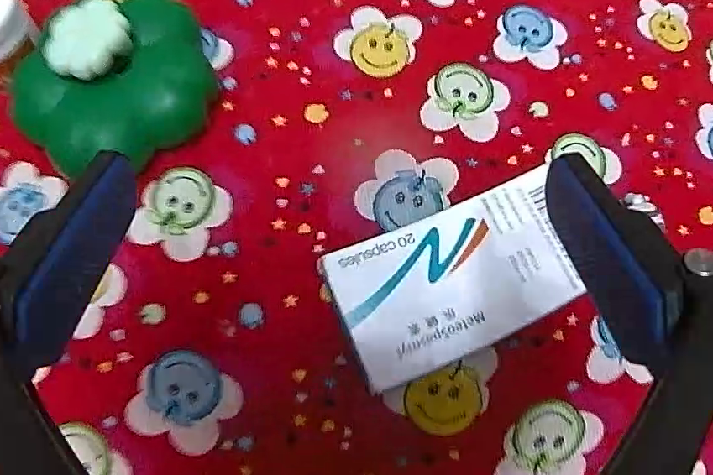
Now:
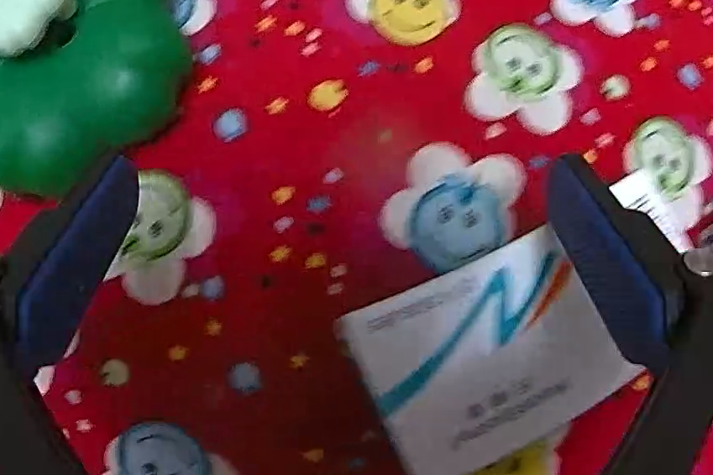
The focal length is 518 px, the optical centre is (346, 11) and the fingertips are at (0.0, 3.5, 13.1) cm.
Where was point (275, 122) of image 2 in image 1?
[277, 132]
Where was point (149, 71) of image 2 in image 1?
[187, 94]
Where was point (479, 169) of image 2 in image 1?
[426, 166]
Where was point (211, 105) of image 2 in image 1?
[230, 120]
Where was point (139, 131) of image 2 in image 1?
[181, 136]
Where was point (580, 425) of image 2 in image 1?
[504, 361]
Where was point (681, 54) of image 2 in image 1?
[602, 84]
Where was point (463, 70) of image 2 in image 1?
[417, 96]
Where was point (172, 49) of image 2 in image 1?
[204, 79]
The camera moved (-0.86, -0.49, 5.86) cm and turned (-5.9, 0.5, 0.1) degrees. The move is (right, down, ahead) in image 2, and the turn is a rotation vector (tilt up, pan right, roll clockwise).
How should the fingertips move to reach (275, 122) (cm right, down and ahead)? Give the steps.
Match in image 1: (277, 132)
Lens distortion: small
Without the rotation = (277, 132) rotated by (5.9, -0.5, -0.1) degrees = (274, 77)
Disparity in y = 77 - 122 = -45 px
Pixels from centre = 77 - 11 = 66 px
Depth = (focal length · move down - pixels from centre · move ahead) / disparity = (518 · (-0.49) - 66 · 5.86) / (-45) = (-253.82 - 386.76) / (-45) = -640.58 / (-45) = 14.2 cm
Right of the camera = (x - centre x) · depth / focal length = (275 - 346) · 14.2 / 518 = -1.9 cm
Down from the camera = (y - centre y) · depth / focal length = (122 - 11) · 14.2 / 518 = 3.0 cm
From the fingertips = (right, down, depth) - fingertips = (-1.9, 3.0, 14.2) - (0.0, 3.5, 13.1) = (-1.9, -0.5, 1.1) cm
If I closed now, would that point be between the fingertips? maybe
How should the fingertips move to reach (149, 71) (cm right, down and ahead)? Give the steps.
Match in image 1: (187, 94)
Lens distortion: small
Without the rotation = (187, 94) rotated by (5.9, -0.5, -0.1) degrees = (184, 40)
Disparity in x = 184 - 149 = 35 px
Pixels from centre = 184 - 346 = -162 px
Depth = (focal length · move right - pixels from centre · move ahead) / disparity = (518 · (-0.86) - (-162) · 5.86) / 35 = (-445.48 - (-949.32)) / 35 = 503.84 / 35 = 14.4 cm
Right of the camera ≈ -5.8 cm
Down from the camera ≈ 1.8 cm
From the fingertips = (right, down, depth) - fingertips = (-5.8, 1.8, 14.4) - (0.0, 3.5, 13.1) = (-5.8, -1.7, 1.3) cm
If I closed now, would that point be between the fingertips? no
